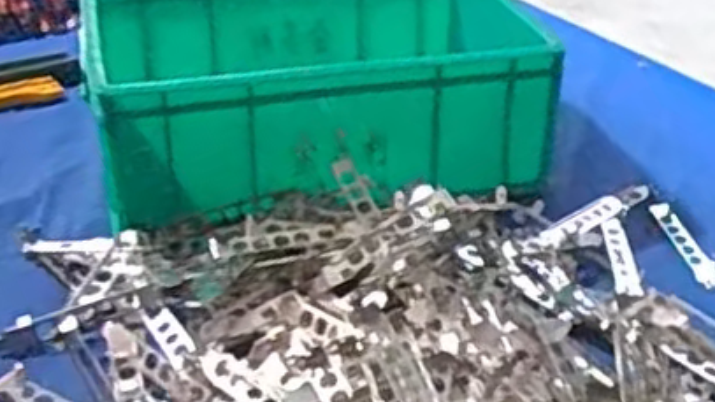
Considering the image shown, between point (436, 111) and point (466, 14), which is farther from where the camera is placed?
point (466, 14)

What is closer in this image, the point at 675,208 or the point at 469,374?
the point at 469,374

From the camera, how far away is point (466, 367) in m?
0.683

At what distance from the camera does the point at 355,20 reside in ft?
3.821

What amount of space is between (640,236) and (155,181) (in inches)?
16.59

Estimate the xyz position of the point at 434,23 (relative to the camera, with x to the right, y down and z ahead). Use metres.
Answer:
(0.087, -0.200, 1.178)

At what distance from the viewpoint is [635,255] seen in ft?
2.904

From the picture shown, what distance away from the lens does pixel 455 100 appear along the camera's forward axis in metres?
0.915

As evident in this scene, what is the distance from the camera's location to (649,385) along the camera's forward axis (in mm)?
693

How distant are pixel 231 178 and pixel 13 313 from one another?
0.699 feet

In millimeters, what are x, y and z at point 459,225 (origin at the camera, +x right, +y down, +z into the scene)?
(78, 19, 805)

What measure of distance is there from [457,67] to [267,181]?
0.193 m

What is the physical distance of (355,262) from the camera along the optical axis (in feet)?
2.643

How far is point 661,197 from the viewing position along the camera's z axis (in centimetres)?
97.5

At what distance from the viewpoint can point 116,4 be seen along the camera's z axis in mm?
1118

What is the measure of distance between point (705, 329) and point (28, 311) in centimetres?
50.1

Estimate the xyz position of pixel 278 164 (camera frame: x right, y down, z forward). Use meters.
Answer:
(-0.068, -0.032, 0.919)

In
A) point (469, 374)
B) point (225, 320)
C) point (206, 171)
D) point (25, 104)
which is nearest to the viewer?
point (469, 374)

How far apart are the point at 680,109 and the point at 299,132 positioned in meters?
0.531

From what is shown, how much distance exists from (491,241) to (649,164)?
1.005 ft

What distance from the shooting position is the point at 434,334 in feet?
2.309

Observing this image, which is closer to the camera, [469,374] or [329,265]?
[469,374]

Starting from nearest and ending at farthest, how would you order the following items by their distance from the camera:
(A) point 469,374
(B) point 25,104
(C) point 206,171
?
(A) point 469,374
(C) point 206,171
(B) point 25,104
